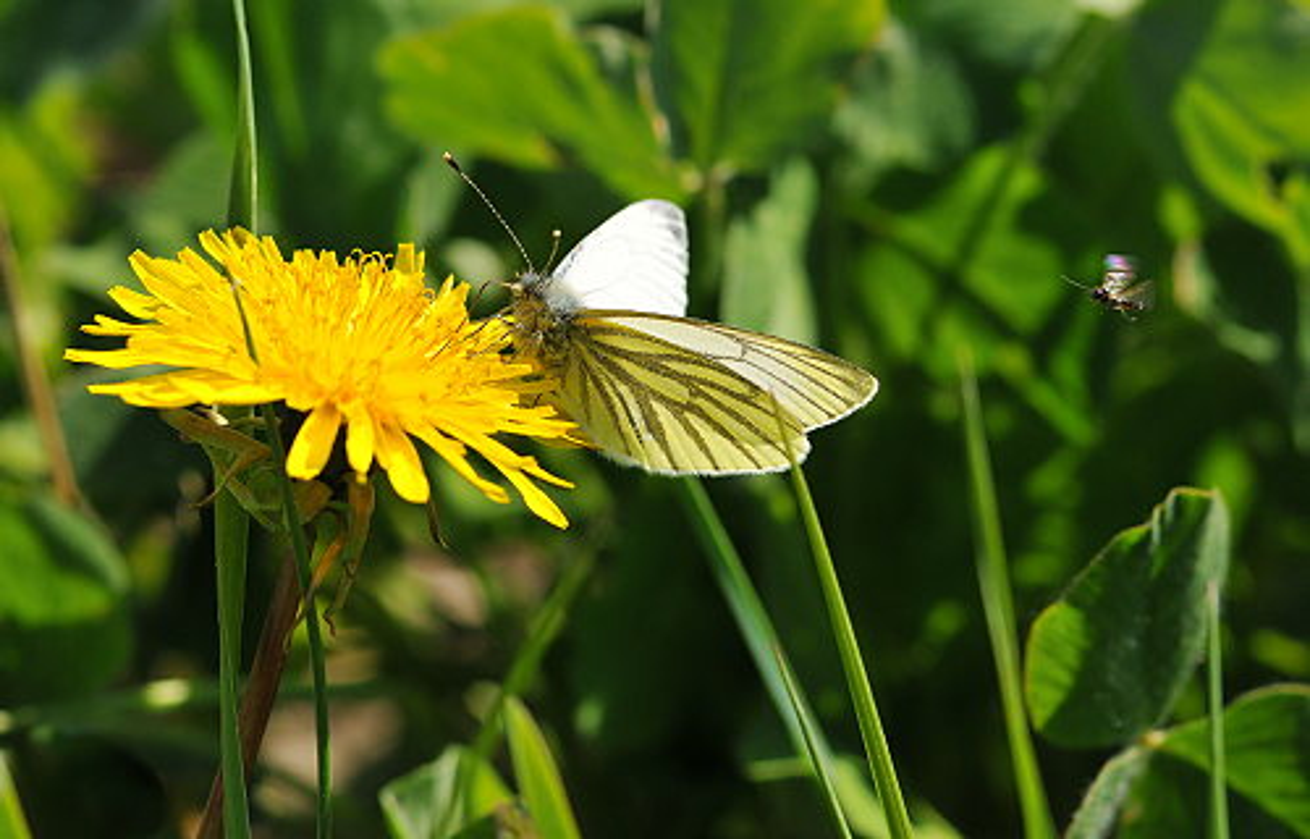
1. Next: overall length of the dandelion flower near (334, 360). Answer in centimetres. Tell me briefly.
Best guess, 3.6 cm.
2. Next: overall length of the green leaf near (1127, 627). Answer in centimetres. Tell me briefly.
Best guess, 2.5 cm.
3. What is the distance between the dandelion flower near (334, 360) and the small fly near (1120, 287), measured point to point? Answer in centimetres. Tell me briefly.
I get 7.0 cm.
